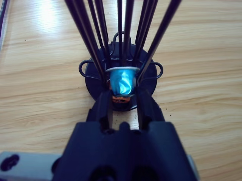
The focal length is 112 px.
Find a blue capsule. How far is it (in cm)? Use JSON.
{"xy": [121, 81], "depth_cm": 10.2}
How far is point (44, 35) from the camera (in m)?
0.19
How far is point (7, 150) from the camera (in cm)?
15.2
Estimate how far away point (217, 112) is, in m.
0.17
